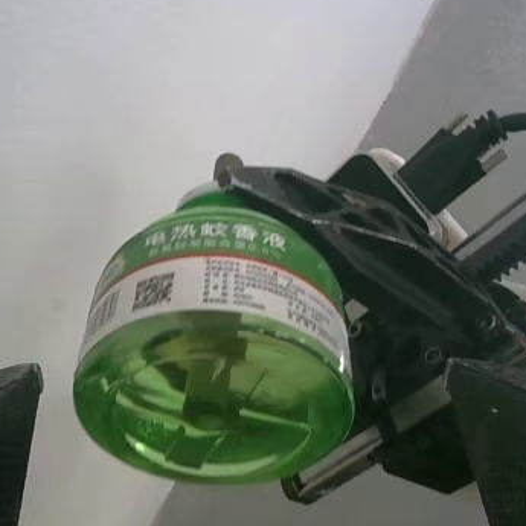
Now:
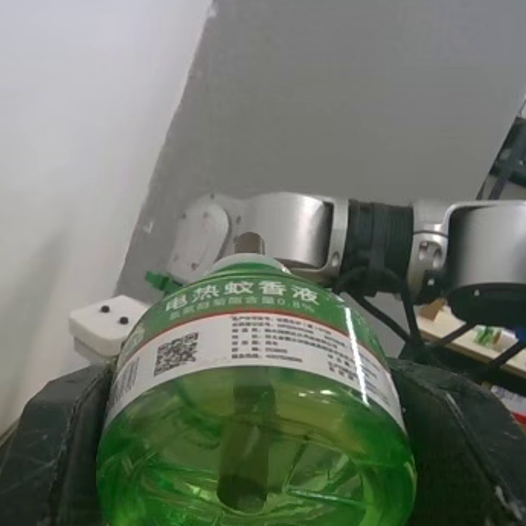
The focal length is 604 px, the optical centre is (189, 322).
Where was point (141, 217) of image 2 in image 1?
hidden
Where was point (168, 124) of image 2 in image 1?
hidden
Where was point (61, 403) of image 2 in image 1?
on the gripper
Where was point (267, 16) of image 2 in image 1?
hidden
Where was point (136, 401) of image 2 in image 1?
moved
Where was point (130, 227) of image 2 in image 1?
hidden
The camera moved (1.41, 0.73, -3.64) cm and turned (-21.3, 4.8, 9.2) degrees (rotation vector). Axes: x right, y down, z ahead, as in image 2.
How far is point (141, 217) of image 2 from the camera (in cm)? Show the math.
Match in image 1: hidden, so can't triangulate
Estimated depth ≈ 71.8 cm
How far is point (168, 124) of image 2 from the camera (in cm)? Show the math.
Match in image 1: hidden, so can't triangulate
Estimated depth ≈ 67.9 cm
